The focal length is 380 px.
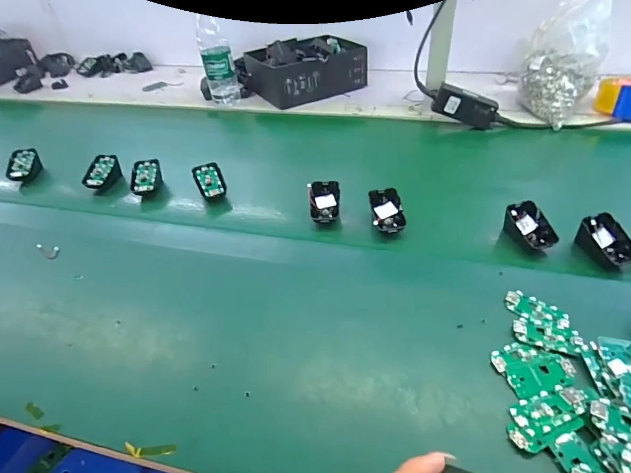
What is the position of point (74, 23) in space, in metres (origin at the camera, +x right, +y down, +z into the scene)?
(-0.760, -0.671, 1.226)

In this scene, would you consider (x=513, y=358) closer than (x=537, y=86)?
Yes

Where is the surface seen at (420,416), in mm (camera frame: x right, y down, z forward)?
(99, 168, 356)

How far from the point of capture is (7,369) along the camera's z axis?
434 mm

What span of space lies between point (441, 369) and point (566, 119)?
1.943 feet

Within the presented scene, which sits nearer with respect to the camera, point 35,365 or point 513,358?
point 513,358

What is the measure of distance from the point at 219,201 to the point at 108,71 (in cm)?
83.1

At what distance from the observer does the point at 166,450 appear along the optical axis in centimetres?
35.5

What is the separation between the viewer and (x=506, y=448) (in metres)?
0.333

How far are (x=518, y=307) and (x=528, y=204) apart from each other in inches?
6.23

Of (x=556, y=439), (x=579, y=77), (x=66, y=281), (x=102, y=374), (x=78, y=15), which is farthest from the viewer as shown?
(x=78, y=15)

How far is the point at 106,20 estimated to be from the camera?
1.234m

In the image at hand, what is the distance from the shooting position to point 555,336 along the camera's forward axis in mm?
394

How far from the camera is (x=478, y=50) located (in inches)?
35.22

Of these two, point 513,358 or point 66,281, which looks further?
point 66,281

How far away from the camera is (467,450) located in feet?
1.103

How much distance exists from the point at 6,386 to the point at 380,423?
39.8 centimetres

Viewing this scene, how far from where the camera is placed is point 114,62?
1.192 metres

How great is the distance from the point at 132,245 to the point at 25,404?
0.228 m

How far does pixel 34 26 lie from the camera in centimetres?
124.3

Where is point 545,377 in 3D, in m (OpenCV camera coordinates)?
(0.223, 0.137, 0.365)

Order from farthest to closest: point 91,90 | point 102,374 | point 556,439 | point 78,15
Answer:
1. point 78,15
2. point 91,90
3. point 102,374
4. point 556,439

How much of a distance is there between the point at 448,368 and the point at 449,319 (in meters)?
0.061
